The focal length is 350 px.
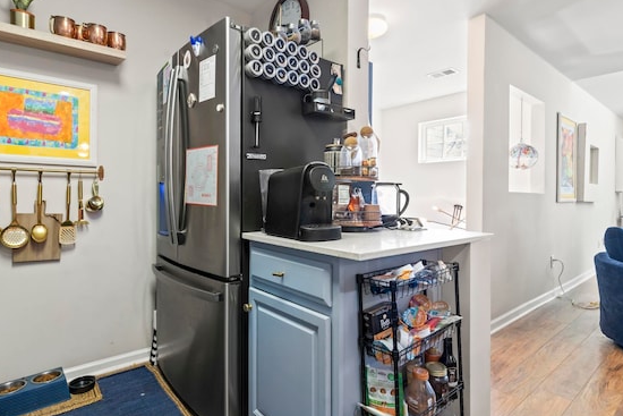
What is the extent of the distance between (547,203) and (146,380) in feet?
13.6

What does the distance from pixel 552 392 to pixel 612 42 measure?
3.48 metres

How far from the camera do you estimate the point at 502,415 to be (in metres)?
1.86

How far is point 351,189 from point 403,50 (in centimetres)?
268

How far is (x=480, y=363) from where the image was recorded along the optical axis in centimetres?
153

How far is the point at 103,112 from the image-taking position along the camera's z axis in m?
2.09

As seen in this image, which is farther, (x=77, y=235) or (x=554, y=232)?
(x=554, y=232)

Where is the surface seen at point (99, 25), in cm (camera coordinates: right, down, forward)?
(-123, -106, 195)

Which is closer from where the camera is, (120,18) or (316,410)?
(316,410)

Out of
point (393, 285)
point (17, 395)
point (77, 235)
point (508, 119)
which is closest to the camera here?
point (393, 285)

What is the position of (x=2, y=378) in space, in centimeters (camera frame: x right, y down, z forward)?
(-165, 90, 182)

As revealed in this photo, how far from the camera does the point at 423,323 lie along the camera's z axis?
1.33 meters

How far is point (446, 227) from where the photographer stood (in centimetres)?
186

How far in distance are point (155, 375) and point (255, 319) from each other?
108 cm

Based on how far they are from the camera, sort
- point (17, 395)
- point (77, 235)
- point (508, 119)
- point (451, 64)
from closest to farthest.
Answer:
point (17, 395), point (77, 235), point (508, 119), point (451, 64)

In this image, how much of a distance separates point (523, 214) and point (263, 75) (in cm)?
305

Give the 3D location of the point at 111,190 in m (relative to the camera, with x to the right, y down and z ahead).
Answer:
(-1.26, -0.11, 2.14)

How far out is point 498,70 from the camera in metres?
3.07

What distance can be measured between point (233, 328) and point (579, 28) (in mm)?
3925

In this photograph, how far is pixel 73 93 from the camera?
196 cm

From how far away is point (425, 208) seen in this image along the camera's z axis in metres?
5.62

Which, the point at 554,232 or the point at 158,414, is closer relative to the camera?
the point at 158,414

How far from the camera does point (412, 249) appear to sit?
47.0 inches
